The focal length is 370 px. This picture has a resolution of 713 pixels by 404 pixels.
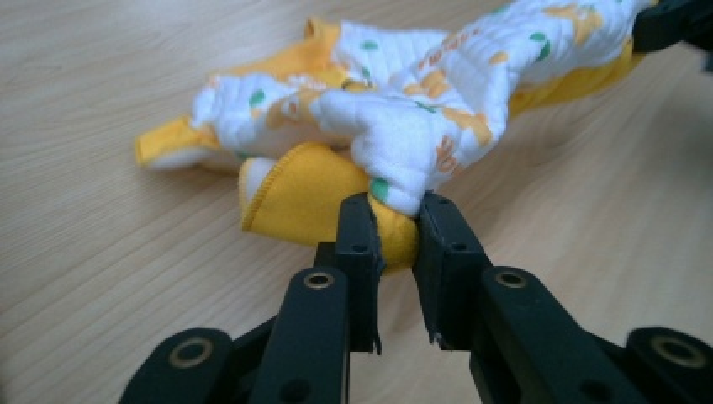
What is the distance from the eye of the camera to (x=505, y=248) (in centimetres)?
21.4

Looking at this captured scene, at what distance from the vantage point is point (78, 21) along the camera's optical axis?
0.284 metres

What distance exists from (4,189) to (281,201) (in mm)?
186

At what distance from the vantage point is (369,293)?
0.251ft

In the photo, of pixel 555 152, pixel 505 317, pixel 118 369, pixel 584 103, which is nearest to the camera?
pixel 505 317

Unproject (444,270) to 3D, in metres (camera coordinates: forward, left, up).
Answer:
(0.077, -0.018, -0.014)

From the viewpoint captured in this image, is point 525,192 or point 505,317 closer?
point 505,317

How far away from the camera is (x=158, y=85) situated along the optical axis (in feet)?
0.840

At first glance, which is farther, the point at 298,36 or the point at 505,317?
the point at 298,36

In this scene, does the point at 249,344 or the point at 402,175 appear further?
the point at 402,175

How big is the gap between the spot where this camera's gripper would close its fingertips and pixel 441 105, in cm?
4.6

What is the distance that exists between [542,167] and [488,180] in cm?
4.6

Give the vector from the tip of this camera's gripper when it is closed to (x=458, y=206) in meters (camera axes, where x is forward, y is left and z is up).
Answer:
(0.114, -0.053, 0.005)

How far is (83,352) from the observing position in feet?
0.516

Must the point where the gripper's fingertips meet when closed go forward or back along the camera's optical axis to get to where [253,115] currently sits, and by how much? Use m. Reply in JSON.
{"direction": "forward", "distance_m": 0.056}

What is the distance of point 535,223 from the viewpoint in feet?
0.743

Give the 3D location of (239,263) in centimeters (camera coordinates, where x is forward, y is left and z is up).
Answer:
(18.9, 6.1, -3.2)

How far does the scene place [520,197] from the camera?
23.7cm

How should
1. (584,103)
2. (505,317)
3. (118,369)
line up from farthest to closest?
(584,103) → (118,369) → (505,317)

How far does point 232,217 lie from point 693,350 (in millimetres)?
191

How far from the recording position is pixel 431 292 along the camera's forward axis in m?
0.083

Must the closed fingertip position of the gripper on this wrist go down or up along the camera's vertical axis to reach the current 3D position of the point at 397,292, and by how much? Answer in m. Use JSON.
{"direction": "down", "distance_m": 0.039}

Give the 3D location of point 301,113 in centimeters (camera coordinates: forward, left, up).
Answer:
(12.7, 1.9, 3.1)

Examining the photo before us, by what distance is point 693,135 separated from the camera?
295 millimetres

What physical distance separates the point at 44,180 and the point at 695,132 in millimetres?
465

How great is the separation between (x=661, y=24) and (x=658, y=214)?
0.417ft

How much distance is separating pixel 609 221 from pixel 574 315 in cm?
7.9
